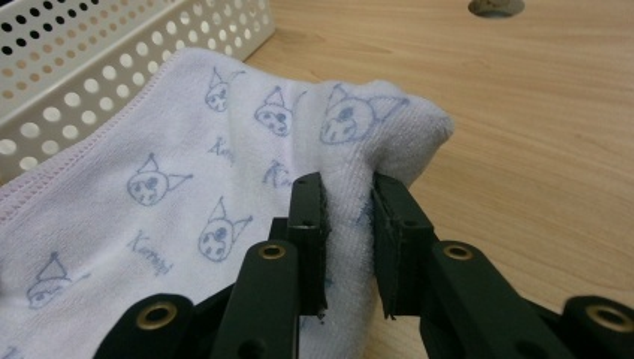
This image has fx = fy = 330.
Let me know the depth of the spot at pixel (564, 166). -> 19.3 centimeters
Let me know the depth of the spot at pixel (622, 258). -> 15.8 centimeters
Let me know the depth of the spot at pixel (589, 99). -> 22.2 centimeters
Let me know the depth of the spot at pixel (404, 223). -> 7.2 centimeters
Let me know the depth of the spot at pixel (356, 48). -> 30.8 centimeters
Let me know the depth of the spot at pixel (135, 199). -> 14.1 centimeters
